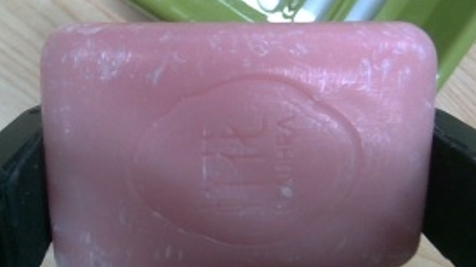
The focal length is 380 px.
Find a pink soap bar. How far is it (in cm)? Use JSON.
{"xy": [238, 132], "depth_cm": 6.5}
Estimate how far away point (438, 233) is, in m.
0.076
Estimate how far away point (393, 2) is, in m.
0.154
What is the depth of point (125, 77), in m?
0.064
